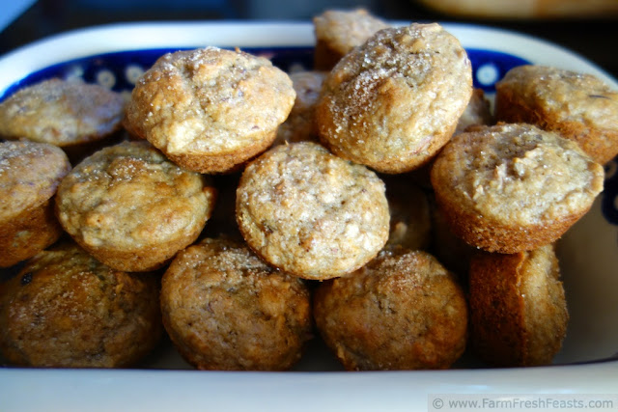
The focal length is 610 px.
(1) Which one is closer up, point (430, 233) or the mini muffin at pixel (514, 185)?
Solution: the mini muffin at pixel (514, 185)
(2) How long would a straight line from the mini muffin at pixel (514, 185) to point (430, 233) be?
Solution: 48 mm
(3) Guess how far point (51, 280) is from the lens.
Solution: 197 mm
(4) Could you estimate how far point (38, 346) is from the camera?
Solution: 187 mm
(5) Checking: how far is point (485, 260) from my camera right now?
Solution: 191 mm
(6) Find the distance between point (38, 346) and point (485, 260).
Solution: 141 mm
